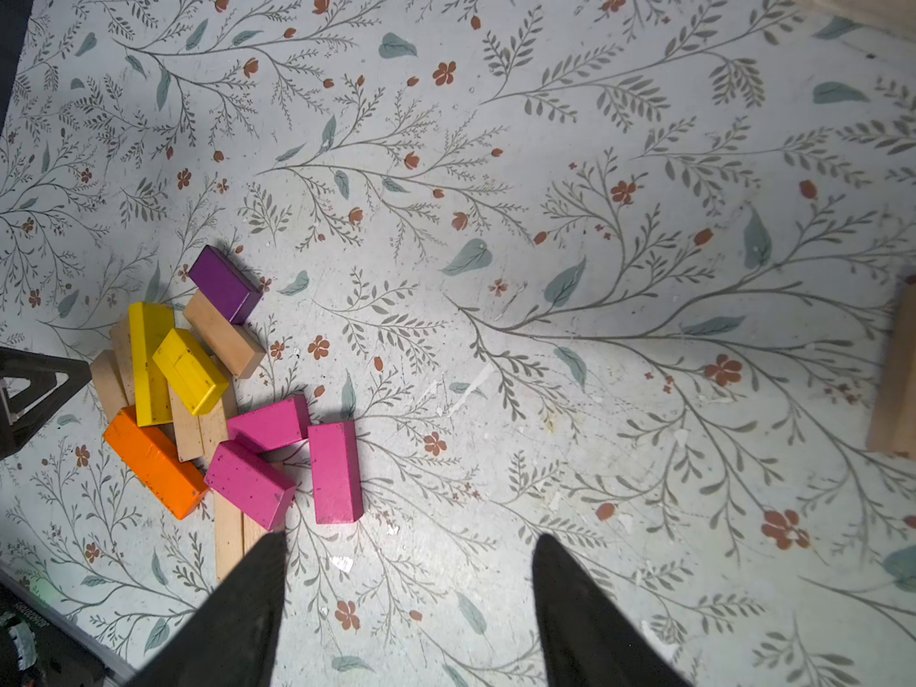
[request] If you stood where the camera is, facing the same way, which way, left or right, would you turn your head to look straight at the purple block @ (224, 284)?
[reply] left
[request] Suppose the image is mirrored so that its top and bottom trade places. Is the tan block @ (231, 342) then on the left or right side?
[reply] left
